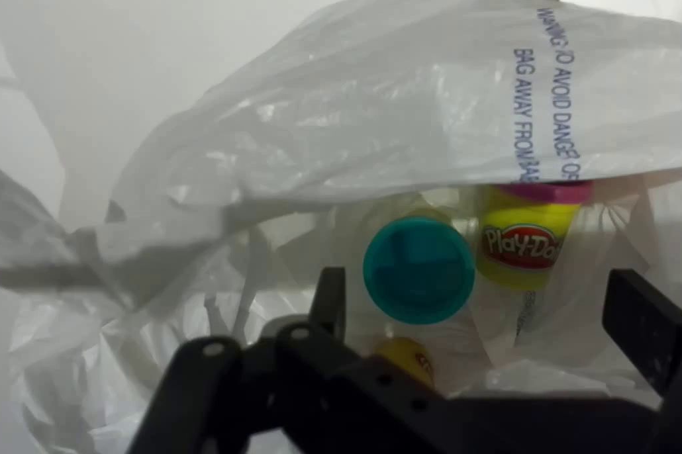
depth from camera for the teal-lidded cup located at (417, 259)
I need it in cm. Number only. 23.2
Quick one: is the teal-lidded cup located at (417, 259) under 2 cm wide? nope
